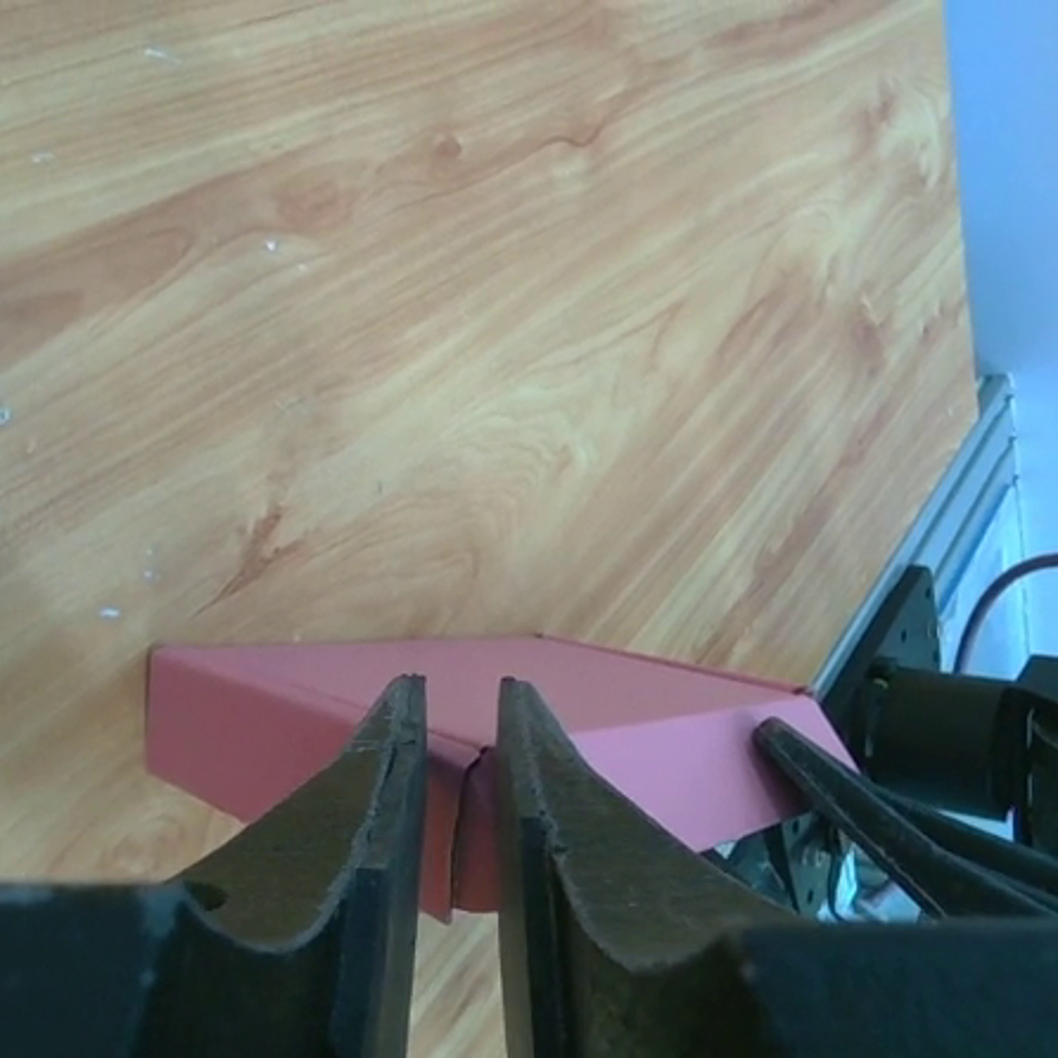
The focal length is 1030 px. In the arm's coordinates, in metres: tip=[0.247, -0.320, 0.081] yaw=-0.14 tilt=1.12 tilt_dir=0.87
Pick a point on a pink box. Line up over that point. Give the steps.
Pink box: pixel (257, 710)
Where the gripper would land: (254, 670)
Error right in the image ≈ -0.002 m
Error up in the image ≈ -0.006 m
Image right, in the arm's axes = (cos(yaw), sin(yaw)) = (cos(-0.14), sin(-0.14)) = (0.990, -0.140)
Image up, in the arm's axes = (-sin(yaw), cos(yaw)) = (0.140, 0.990)
Move = error right × image right + error up × image up = -0.002 × (0.990, -0.140) + (-0.006) × (0.140, 0.990) = (-0.003, -0.006) m
Target = tip + move = (0.247, -0.320) + (-0.003, -0.006) = (0.244, -0.326) m
Distance to move = √((-0.003)² + (-0.006)²) = 0.007 m
Lined up already (within 0.02 m)? 0.007 < 0.02, so yes
